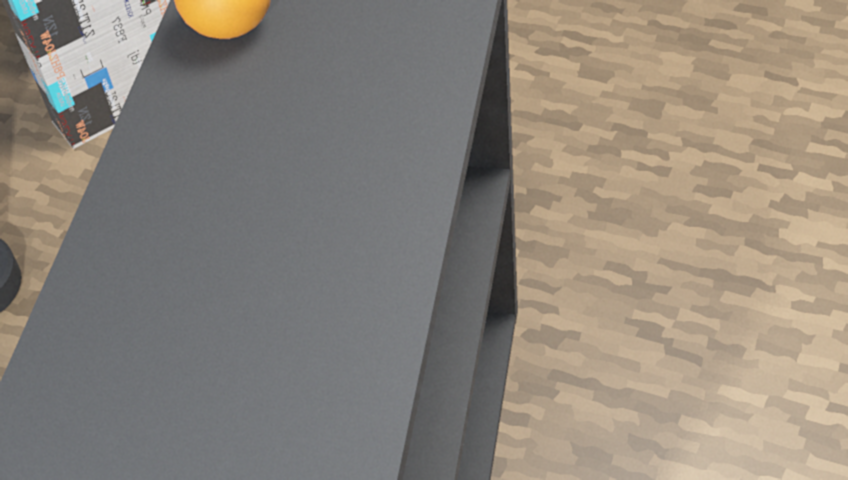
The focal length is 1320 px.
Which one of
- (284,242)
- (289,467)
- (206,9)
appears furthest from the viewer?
(206,9)

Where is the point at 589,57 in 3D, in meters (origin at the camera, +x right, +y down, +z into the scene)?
(0.182, -0.200, 1.444)

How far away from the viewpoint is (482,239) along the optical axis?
1.015 meters

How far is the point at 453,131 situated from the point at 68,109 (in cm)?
68.5

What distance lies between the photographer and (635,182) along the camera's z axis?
132.2cm

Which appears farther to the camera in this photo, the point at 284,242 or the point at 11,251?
the point at 11,251

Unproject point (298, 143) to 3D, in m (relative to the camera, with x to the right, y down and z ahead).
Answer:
(-0.078, -0.060, 0.820)

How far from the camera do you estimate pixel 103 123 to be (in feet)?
4.644

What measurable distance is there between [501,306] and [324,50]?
40.5 centimetres

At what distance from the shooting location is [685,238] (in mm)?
1272

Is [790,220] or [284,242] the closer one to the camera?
[284,242]

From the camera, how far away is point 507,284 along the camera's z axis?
1.178m

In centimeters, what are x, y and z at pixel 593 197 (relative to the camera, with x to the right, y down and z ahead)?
(16.9, -4.2, 131.4)

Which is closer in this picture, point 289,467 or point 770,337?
point 289,467

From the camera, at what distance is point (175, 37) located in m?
0.893

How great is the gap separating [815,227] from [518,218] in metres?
0.286

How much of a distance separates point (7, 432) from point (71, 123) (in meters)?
0.742

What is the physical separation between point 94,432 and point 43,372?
0.053 m

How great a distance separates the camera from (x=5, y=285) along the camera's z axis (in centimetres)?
126.2

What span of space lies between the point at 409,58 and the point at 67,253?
252 mm

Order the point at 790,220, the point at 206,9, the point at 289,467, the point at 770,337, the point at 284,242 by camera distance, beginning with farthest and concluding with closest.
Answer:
the point at 790,220
the point at 770,337
the point at 206,9
the point at 284,242
the point at 289,467

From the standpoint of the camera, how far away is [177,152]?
823 mm

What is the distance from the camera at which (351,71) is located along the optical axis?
858mm
